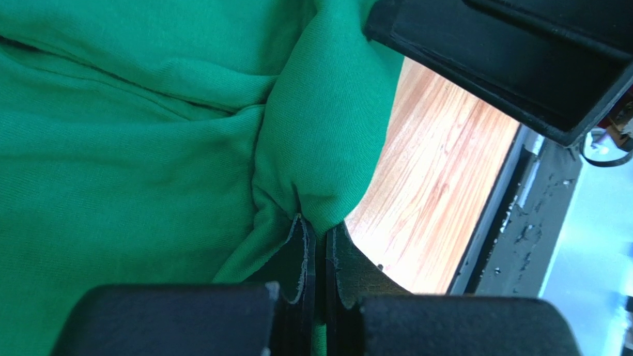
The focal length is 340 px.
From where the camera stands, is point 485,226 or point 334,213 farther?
point 485,226

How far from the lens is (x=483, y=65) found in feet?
0.35

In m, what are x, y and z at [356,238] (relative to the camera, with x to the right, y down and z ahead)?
(0.023, 0.035, 0.194)

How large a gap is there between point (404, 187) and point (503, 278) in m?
0.17

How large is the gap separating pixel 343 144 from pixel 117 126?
83 millimetres

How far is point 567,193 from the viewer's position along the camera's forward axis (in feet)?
1.21

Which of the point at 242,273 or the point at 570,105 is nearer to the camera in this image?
the point at 570,105

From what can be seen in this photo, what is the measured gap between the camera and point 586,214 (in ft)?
1.38

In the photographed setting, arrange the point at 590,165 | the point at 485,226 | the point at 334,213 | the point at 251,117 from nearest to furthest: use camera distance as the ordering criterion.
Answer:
the point at 334,213
the point at 251,117
the point at 485,226
the point at 590,165

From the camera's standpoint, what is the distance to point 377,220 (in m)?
0.20

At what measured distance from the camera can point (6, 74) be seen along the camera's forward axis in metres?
0.11

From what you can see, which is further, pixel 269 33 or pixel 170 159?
pixel 269 33

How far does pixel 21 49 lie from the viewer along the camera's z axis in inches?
4.46

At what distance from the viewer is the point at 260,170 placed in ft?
0.47

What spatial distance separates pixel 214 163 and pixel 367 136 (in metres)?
0.07

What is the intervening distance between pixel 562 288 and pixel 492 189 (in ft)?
0.70

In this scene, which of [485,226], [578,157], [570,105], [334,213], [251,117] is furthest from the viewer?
[578,157]

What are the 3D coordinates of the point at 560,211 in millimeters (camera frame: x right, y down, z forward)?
(271, 37, 363)

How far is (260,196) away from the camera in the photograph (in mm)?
148

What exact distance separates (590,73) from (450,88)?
0.15 meters

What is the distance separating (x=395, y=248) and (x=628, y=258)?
0.61 metres

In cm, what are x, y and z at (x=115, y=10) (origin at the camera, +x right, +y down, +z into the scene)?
(-7.1, -5.9, 12.0)

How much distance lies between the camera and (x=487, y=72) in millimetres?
106
